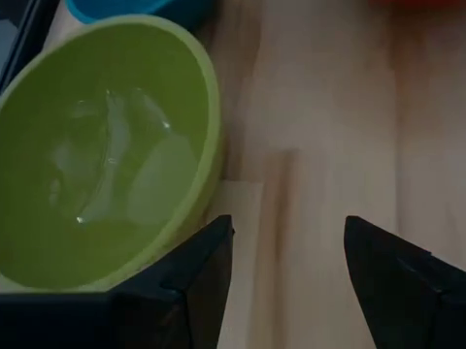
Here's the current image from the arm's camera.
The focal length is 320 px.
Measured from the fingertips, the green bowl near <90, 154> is 0.212 metres away.
